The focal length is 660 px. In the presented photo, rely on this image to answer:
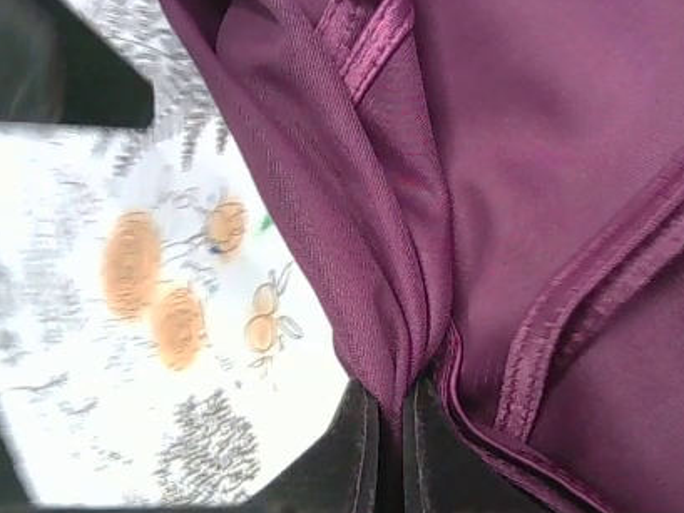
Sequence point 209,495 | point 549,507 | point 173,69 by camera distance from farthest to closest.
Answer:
1. point 173,69
2. point 209,495
3. point 549,507

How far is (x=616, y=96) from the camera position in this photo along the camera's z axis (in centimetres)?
12.8

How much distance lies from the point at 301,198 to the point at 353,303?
25 millimetres

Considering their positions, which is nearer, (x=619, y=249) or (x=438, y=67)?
(x=619, y=249)

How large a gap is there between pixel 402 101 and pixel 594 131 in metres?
0.041

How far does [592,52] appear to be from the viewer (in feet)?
0.434

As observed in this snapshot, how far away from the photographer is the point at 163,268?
23.5 centimetres

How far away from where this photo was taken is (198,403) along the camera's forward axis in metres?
0.211

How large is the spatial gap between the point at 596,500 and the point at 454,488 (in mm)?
50

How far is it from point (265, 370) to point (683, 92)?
0.129 metres

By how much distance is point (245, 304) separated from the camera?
20.2 centimetres

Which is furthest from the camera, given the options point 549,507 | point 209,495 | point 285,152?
point 209,495

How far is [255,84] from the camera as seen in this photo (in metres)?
0.157

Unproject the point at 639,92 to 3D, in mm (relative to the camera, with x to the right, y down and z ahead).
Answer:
(58, -32, 125)

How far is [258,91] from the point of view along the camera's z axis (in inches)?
6.14

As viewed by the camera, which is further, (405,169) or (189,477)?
(189,477)

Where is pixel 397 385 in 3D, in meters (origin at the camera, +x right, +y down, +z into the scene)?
(0.011, 0.025, 0.126)

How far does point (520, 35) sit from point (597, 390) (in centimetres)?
7.7

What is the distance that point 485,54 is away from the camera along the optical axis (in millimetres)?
148

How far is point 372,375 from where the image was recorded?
126mm

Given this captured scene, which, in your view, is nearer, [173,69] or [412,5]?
[412,5]

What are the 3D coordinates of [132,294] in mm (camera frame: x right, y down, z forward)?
(-76, 14, 247)

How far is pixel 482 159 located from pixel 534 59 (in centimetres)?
2.3
